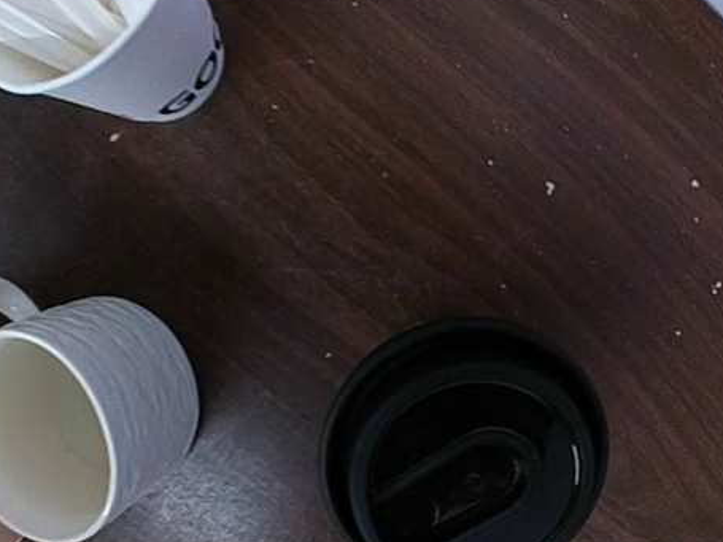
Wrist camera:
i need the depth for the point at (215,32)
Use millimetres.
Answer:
229mm
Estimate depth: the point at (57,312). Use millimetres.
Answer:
207mm
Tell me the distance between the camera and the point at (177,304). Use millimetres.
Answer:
261mm
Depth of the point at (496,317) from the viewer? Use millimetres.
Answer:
255mm
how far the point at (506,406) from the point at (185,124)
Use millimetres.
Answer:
208mm
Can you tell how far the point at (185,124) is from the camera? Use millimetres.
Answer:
259mm
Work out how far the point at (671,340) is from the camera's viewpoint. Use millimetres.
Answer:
252mm
